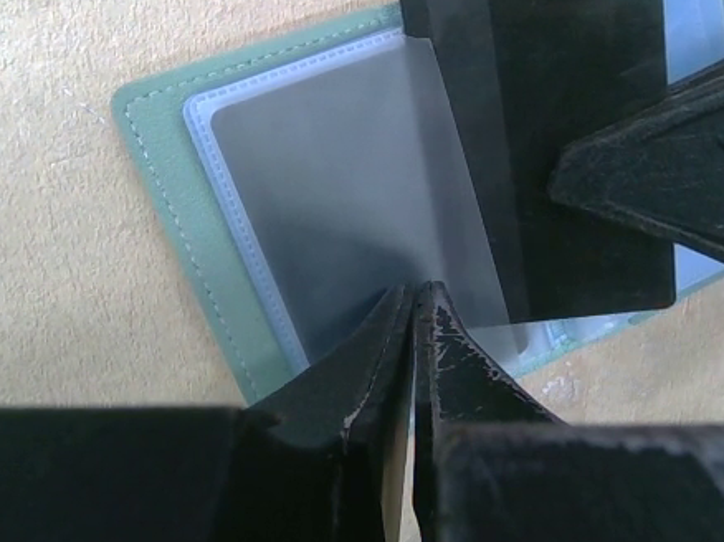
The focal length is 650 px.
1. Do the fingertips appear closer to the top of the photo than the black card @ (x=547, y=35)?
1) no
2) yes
1
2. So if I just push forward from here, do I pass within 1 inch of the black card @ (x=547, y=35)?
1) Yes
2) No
2
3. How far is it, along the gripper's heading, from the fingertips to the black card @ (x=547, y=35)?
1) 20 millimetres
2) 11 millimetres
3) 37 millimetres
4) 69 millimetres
3
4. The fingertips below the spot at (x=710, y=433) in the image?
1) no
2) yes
1
